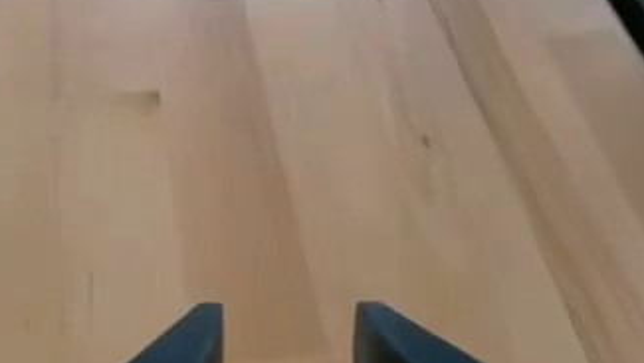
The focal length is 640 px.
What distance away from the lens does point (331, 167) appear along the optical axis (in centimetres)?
27.7

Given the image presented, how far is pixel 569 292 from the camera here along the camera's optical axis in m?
0.263

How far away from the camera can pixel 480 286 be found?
258 millimetres

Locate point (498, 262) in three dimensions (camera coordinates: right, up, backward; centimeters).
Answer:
(6.7, -3.2, -26.5)

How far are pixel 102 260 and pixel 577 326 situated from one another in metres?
0.181

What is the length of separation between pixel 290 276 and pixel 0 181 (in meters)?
0.125

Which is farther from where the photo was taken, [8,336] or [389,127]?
[389,127]

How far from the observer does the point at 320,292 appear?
24.4 cm

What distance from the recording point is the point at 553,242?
275 millimetres

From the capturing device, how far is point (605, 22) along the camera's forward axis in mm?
352

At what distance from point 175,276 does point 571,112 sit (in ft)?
0.642

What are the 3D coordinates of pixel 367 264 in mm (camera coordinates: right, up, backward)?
(16, -33, -254)

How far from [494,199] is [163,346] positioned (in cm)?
21.9

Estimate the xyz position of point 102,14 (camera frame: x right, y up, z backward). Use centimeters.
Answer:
(-10.8, 8.2, -30.5)

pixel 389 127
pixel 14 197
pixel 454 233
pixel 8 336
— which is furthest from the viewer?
pixel 389 127

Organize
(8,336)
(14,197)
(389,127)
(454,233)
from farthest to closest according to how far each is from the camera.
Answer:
(389,127) → (454,233) → (14,197) → (8,336)

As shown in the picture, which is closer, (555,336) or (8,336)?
(8,336)

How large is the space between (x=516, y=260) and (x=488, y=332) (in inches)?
1.35

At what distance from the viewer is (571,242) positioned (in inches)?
10.87

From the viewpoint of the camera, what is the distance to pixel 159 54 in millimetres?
297

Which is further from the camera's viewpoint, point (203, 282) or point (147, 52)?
point (147, 52)

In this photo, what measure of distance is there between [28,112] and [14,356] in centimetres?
11.1

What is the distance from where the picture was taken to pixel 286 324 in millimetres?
235
